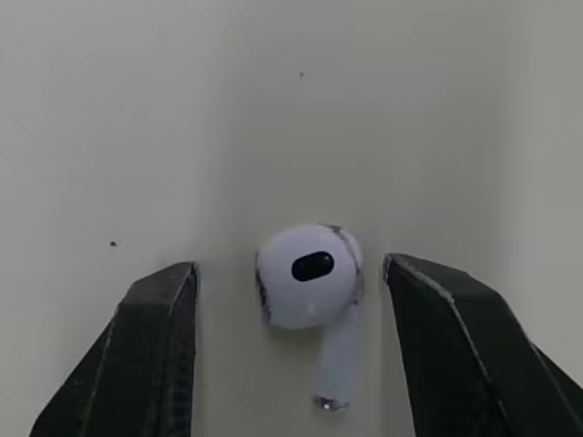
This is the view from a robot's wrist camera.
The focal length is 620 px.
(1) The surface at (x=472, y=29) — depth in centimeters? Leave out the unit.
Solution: 10.3
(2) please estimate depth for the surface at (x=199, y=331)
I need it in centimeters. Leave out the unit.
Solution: 10.1
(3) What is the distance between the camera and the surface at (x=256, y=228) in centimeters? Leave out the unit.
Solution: 10.1
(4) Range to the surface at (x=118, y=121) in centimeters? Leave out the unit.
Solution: 9.8
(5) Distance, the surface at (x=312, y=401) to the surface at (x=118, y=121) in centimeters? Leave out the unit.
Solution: 5.6
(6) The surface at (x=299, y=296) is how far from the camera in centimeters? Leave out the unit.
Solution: 9.8
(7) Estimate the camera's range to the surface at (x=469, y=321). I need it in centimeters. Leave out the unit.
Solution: 7.4
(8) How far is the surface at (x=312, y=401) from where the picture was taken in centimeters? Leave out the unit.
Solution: 10.3
